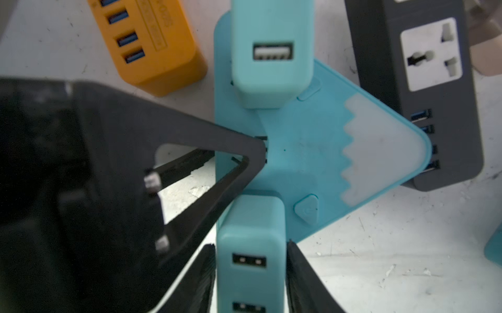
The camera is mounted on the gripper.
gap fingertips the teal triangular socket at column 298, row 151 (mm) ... 59
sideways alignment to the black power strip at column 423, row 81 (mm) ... right 110
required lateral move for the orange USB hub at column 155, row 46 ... left
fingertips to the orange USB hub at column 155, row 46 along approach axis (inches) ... 2.2
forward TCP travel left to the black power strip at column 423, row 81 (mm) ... 52
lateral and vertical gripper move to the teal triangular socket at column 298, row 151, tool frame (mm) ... right 30, then up 43
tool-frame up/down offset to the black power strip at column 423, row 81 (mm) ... up 75
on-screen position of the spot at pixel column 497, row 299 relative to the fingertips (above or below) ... below
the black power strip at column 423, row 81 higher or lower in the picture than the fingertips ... higher
